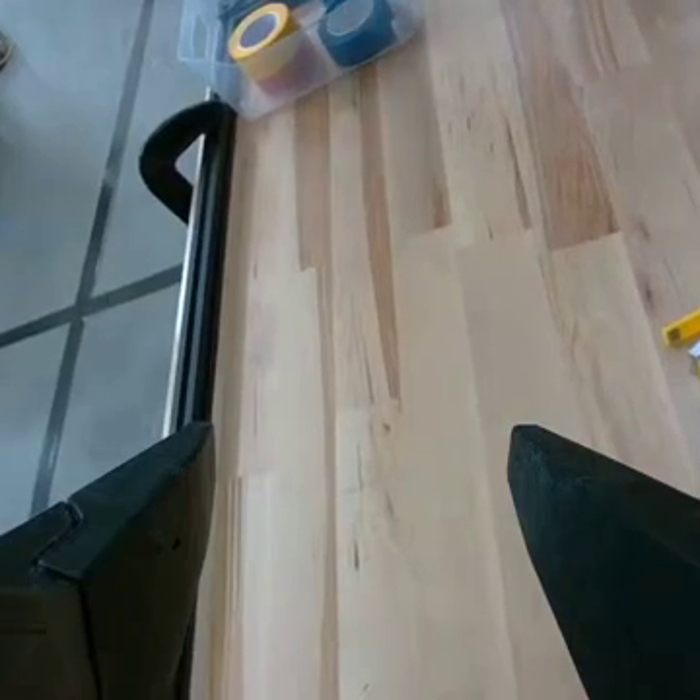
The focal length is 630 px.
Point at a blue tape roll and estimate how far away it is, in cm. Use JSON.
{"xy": [356, 35], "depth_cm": 50.3}
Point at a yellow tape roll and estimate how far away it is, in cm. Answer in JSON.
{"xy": [261, 51], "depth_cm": 51.6}
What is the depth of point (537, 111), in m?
0.41
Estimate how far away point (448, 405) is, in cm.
35.0
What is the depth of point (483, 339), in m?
0.36
